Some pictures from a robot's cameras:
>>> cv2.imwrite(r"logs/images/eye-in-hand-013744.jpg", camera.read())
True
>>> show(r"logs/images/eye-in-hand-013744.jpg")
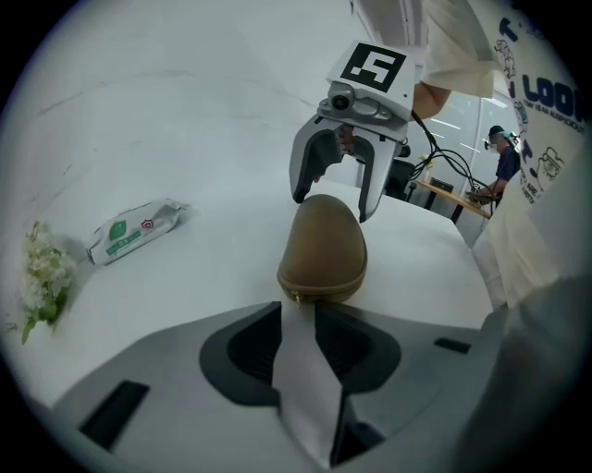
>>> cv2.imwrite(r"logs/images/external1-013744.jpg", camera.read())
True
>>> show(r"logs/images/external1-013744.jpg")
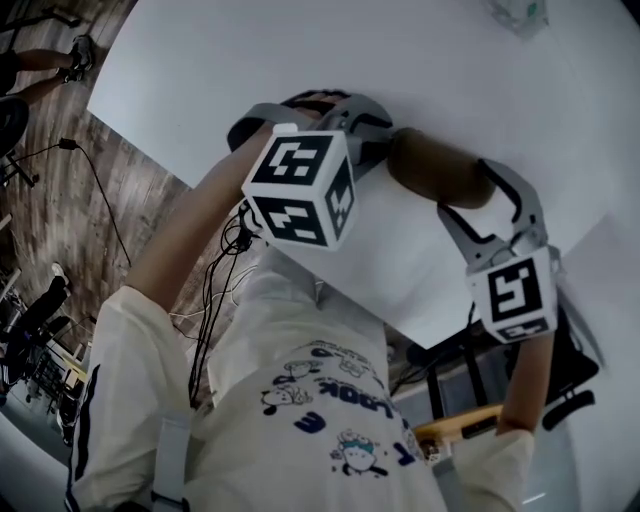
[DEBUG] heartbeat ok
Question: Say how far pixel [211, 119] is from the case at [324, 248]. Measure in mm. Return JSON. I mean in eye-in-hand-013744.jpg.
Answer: {"value_mm": 372}

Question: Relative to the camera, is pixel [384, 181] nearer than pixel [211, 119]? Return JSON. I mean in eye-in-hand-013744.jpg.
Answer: {"value": true}

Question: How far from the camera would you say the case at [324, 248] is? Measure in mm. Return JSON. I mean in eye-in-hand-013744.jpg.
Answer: {"value_mm": 110}

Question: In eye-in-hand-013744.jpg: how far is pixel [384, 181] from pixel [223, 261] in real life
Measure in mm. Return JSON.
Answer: {"value_mm": 192}

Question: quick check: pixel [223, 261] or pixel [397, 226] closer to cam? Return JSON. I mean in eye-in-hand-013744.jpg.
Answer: {"value": "pixel [223, 261]"}

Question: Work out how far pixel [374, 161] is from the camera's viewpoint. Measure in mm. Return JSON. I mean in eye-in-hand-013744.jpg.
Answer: {"value_mm": 112}

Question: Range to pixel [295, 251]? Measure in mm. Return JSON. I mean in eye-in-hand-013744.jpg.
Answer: {"value_mm": 111}

